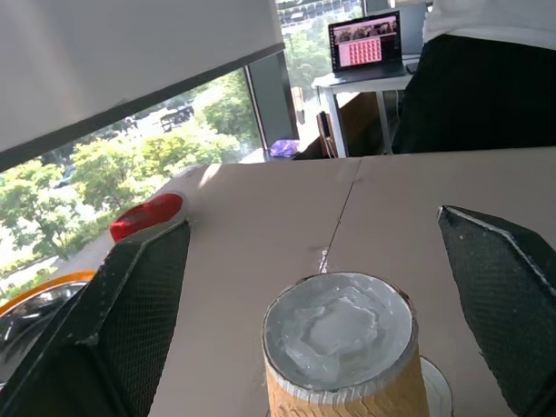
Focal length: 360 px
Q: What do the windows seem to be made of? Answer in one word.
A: Glass
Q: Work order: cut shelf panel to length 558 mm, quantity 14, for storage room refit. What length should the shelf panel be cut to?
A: 558 mm
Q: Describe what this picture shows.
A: Two black gripper fingers hang over a light-coloured table with a tan, grey-topped cylindrical object between them, while a laptop on a small desk, a person in dark clothing and windows overlooking trees are in the background.
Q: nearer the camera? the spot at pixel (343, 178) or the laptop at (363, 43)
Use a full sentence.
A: Between the spot at pixel (343, 178) and the laptop at (363, 43), the lens is nearest to the spot at pixel (343, 178).
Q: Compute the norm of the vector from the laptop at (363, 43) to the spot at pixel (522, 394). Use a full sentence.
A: The distance from the laptop at (363, 43) to the spot at pixel (522, 394) is 1.499 m.
